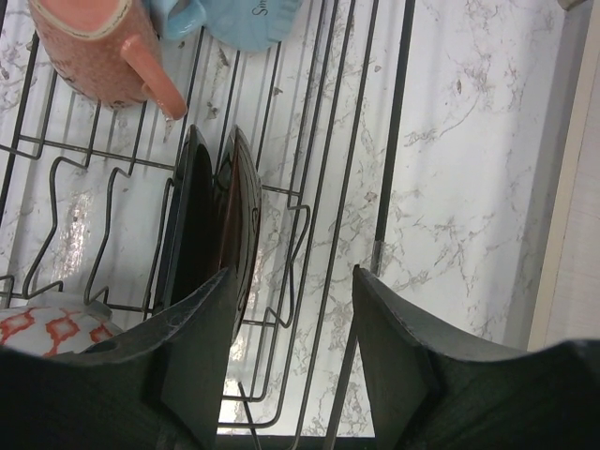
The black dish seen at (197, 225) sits 17.1 cm from the camera.
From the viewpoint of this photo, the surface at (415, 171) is 35.7 cm away.
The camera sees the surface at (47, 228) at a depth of 27.2 cm.
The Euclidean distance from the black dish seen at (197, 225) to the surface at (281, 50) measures 21.5 cm.
